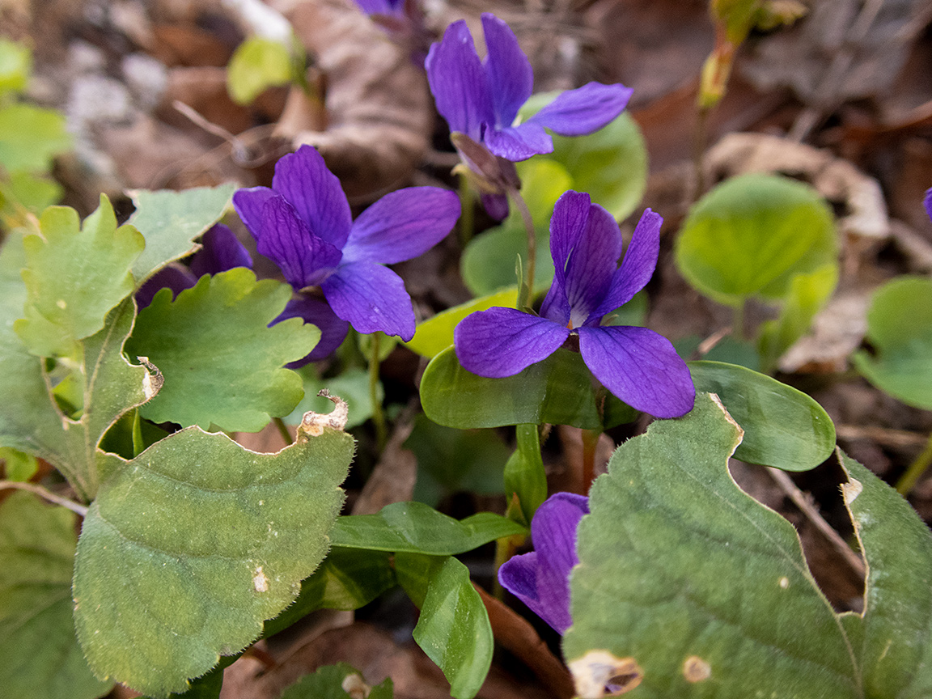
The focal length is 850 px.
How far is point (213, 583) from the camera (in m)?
0.064
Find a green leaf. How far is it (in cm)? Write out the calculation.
Pixel: (517, 396)
Edge pixels: (421, 391), (637, 414)
Apparent size = sqrt((637 - 421)^2 + (414 - 391)^2) = 217 px
Real size ≈ 1.8 cm
Depth = focal length * real size / apparent size = 850 * 1.8 / 217 = 7.1 cm
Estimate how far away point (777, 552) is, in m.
0.061
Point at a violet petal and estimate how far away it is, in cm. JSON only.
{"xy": [592, 264], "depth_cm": 7.0}
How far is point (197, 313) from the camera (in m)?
0.076
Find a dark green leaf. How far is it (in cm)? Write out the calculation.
Pixel: (419, 531)
Edge pixels: (330, 532), (524, 531)
Apparent size = sqrt((524 - 330)^2 + (532 - 531)^2) = 194 px
Real size ≈ 1.6 cm
Depth = focal length * real size / apparent size = 850 * 1.6 / 194 = 7.0 cm
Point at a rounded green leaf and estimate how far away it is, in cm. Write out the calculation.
Pixel: (222, 351)
Edge pixels: (130, 355), (315, 342)
Apparent size = sqrt((315 - 130)^2 + (355 - 342)^2) = 185 px
Real size ≈ 1.6 cm
Depth = focal length * real size / apparent size = 850 * 1.6 / 185 = 7.4 cm
